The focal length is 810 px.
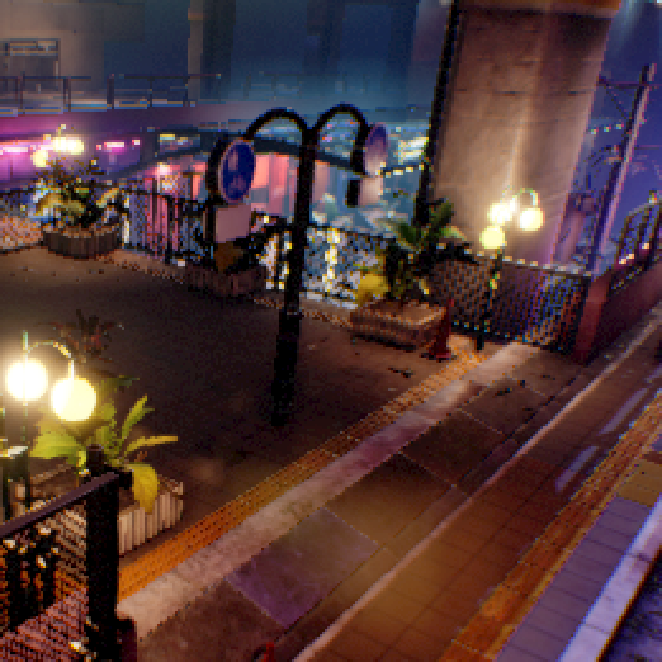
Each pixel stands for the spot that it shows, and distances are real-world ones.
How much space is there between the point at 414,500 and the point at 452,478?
2.56 ft

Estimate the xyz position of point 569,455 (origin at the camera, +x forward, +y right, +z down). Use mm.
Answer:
(10112, 2691, 1529)

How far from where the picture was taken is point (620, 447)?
1048 centimetres

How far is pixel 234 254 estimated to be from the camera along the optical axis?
44.2ft

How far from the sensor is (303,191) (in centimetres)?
865

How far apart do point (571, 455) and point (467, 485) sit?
1.72 meters

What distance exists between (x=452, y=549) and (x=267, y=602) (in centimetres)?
216

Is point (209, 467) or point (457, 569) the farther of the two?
point (209, 467)

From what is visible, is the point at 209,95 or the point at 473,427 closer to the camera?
the point at 473,427

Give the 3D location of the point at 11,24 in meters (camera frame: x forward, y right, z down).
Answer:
(53.45, -21.08, -19.85)

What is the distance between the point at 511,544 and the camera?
8.02 metres

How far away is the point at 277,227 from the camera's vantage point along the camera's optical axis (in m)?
14.5

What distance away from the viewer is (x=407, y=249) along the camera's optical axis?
11.9 m

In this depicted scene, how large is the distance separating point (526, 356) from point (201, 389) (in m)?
4.98

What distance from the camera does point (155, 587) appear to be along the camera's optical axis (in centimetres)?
615

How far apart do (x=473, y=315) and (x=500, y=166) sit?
2.23 meters

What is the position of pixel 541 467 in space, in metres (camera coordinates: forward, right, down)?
(9.69, 2.30, 1.62)

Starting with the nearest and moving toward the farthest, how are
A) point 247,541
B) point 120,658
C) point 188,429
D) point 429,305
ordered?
point 120,658 → point 247,541 → point 188,429 → point 429,305

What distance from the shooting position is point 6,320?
1187 cm

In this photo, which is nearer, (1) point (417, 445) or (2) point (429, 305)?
(1) point (417, 445)

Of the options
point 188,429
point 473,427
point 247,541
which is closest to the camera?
point 247,541

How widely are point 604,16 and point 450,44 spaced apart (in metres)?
2.36

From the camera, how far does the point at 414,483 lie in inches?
341
